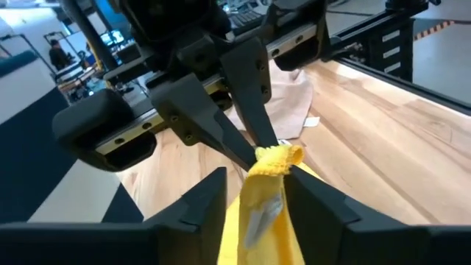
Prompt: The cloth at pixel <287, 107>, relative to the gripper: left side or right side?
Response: right

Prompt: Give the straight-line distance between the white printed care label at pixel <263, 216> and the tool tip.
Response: ~1.9 cm

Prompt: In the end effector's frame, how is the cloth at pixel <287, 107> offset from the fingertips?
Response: right by 8.9 cm, down by 5.6 cm and forward by 37.6 cm

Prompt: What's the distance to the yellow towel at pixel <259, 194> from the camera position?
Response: ~10.8 cm

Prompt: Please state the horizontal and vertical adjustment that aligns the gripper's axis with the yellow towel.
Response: left by 0.0 cm and down by 0.7 cm

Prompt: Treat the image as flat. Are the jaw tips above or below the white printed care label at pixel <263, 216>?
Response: above

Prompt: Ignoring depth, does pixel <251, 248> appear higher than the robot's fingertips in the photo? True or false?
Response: false

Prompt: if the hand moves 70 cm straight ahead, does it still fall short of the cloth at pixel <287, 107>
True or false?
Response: false

